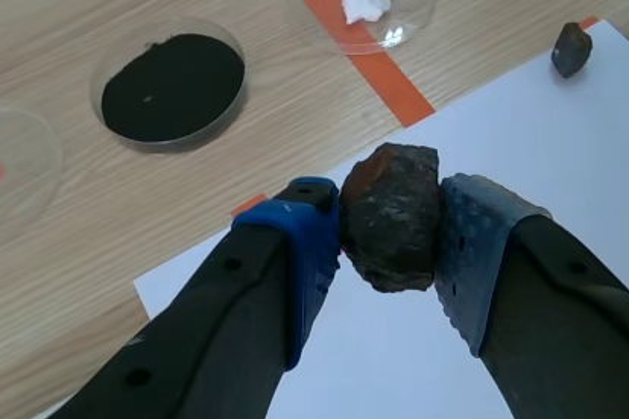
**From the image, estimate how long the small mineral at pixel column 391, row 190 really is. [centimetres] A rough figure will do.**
3cm.

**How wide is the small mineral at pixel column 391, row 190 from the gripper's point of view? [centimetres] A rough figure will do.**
2cm.

